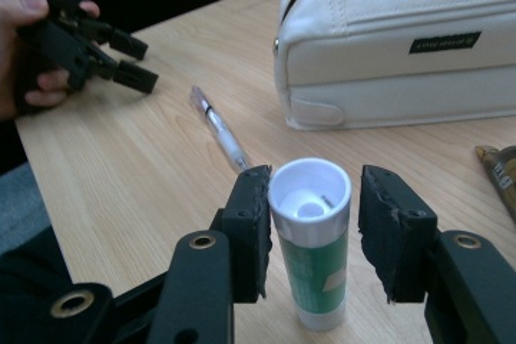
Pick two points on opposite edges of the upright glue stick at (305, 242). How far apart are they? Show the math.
True size: about 2.0 cm
Edges: (280, 241), (346, 244)
Size in pixels = sqrt((346 - 280)^2 + (244 - 241)^2) = 66 px
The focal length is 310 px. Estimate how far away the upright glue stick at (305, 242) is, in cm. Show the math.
Depth = focal length * true size / size in pixels = 310 * 2.0 / 66 = 9.4 cm
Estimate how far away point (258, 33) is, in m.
0.416
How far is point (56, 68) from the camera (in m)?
0.315
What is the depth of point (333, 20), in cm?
18.0
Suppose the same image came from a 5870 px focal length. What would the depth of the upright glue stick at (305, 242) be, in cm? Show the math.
Depth = focal length * true size / size in pixels = 5870 * 2.0 / 66 = 177.9 cm
